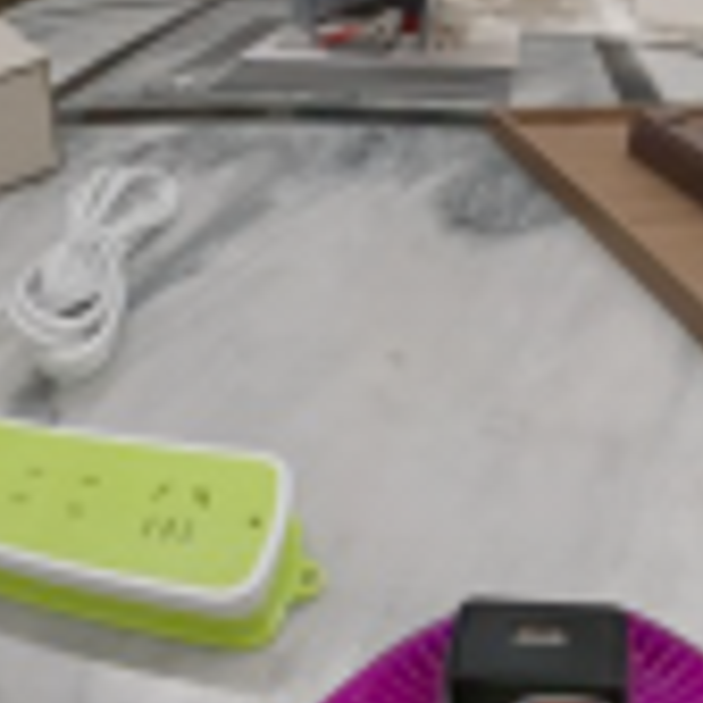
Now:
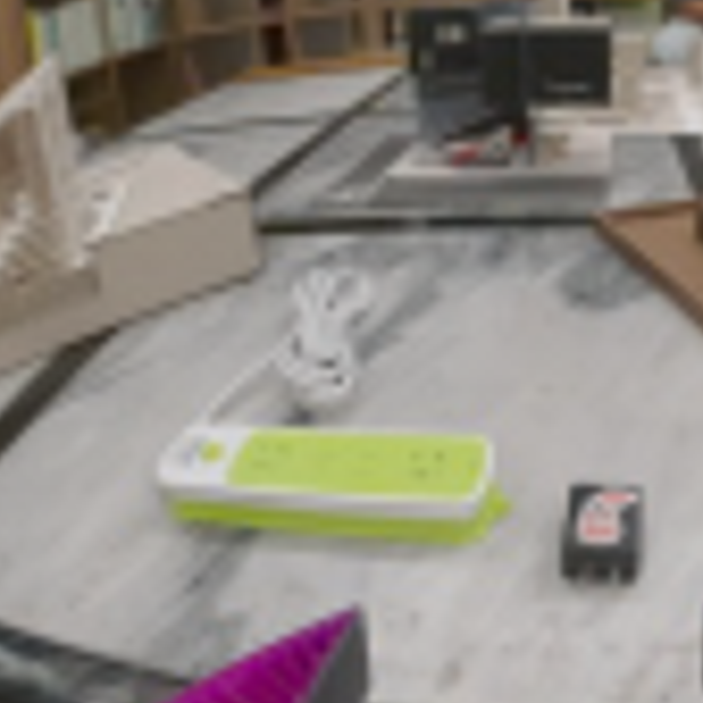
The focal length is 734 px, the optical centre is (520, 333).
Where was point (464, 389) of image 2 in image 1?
[276, 354]
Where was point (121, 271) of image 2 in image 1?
out of view
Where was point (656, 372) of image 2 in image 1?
[572, 344]
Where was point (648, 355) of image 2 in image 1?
[560, 316]
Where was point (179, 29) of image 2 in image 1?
out of view
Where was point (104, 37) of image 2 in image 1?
out of view
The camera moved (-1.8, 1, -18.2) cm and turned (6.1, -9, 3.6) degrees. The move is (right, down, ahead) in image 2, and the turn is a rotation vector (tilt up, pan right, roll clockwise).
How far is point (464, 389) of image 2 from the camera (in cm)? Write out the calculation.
In image 1: (276, 354)
Lens distortion: too large to triangulate
Depth ≈ 51.1 cm
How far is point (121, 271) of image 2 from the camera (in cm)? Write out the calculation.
In image 1: out of view, so can't triangulate
Depth ≈ 60.6 cm
